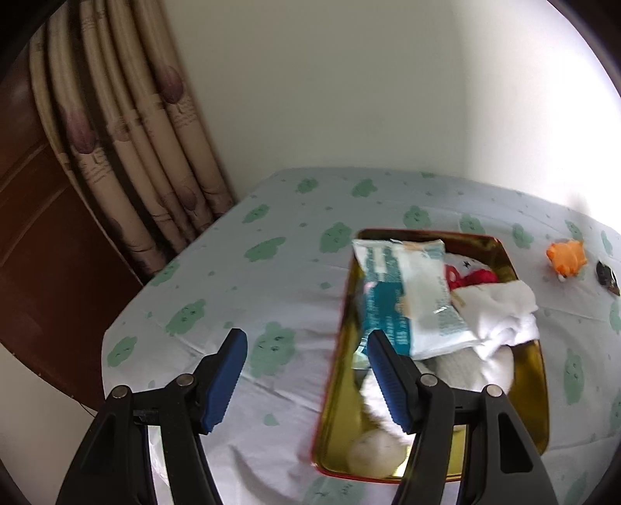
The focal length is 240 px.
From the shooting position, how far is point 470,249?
225 mm

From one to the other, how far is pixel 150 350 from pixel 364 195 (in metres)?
0.421

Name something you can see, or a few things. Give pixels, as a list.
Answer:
- gold-lined red tin [532,369]

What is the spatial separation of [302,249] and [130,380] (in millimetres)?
295

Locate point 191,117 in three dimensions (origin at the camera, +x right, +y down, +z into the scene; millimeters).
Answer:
(-340, -447, 547)

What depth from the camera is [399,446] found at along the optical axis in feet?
0.368

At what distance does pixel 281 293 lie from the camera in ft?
0.924

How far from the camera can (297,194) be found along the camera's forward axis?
46.3 centimetres

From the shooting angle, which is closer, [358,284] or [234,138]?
[358,284]

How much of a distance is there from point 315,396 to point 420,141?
46.7 cm

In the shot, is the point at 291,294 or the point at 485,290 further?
the point at 291,294

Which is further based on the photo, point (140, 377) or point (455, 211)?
point (455, 211)

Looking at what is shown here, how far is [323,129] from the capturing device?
469mm

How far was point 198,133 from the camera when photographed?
593 millimetres

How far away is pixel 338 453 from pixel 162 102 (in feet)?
2.737

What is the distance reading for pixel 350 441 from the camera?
0.485ft

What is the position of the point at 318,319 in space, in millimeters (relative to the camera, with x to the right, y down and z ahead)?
(13, 53, 243)

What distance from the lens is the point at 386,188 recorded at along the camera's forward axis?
41.5 centimetres
